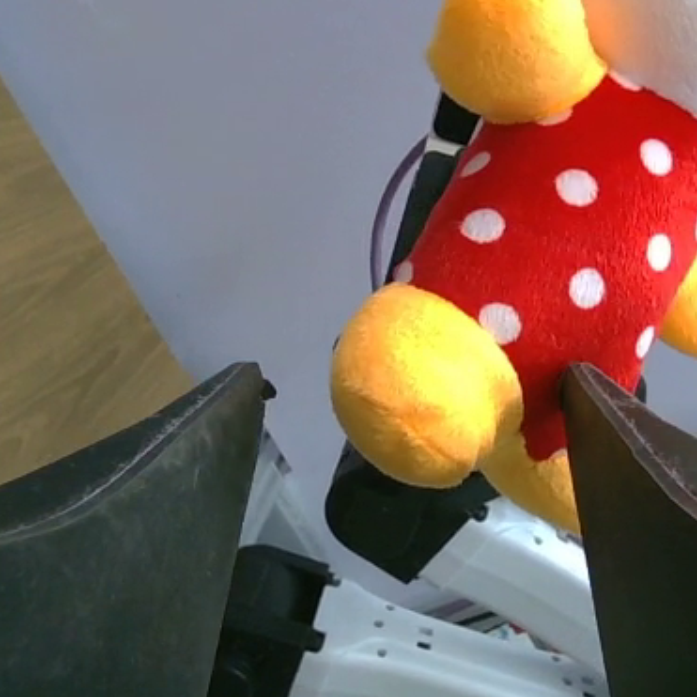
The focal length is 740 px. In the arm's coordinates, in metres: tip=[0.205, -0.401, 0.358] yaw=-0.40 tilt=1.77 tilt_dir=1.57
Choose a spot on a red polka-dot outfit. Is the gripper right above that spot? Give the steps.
Red polka-dot outfit: at (564, 230)
Where the gripper would land: (411, 383)
Gap right in the picture ≈ -0.013 m (as if seen from straight overhead; perspective puts the point's pixel right of the landing spot)
Gap up in the picture ≈ 0.008 m
Picture right, in the arm's axes = (cos(yaw), sin(yaw)) = (cos(-0.40), sin(-0.40)) = (0.921, -0.389)
Picture up, in the arm's axes = (-sin(yaw), cos(yaw)) = (0.389, 0.921)
Move = gap right × picture right + gap up × picture up = -0.013 × (0.921, -0.389) + 0.008 × (0.389, 0.921) = (-0.009, 0.012) m
Goal = tip + move = (0.205, -0.401) + (-0.009, 0.012) = (0.196, -0.389) m
Length of the move = √((-0.009)² + 0.012²) = 0.015 m
Lined up (within 0.02 m)? 0.015 < 0.02, so yes
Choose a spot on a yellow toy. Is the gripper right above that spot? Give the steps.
Yellow toy: at (677, 55)
Where the gripper would land: (411, 383)
Gap right in the picture ≈ -0.027 m (as if seen from straight overhead; perspective puts the point's pixel right of the landing spot)
Gap up in the picture ≈ 0.034 m
Picture right, in the arm's axes = (cos(yaw), sin(yaw)) = (cos(-0.40), sin(-0.40)) = (0.921, -0.389)
Picture up, in the arm's axes = (-sin(yaw), cos(yaw)) = (0.389, 0.921)
Move = gap right × picture right + gap up × picture up = -0.027 × (0.921, -0.389) + 0.034 × (0.389, 0.921) = (-0.012, 0.042) m
Goal = tip + move = (0.205, -0.401) + (-0.012, 0.042) = (0.193, -0.359) m
Length of the move = √((-0.012)² + 0.042²) = 0.044 m
Lined up (within 0.02 m)? 0.044 ≥ 0.02, so no
